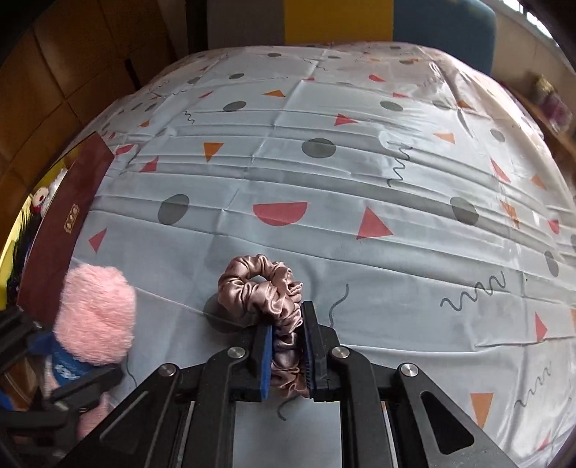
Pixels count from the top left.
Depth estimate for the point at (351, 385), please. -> 58 mm
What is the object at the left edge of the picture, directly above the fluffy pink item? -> It is a dark reddish-brown open container with a yellow interior and some items inside.
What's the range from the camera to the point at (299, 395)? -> 96 mm
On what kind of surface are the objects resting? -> A wrinkled pale grey cloth printed with geometric shapes
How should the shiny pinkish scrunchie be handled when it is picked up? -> It should be pinched gently by its gathered fabric and lifted straight up, so that the cloth beneath is not dragged along.
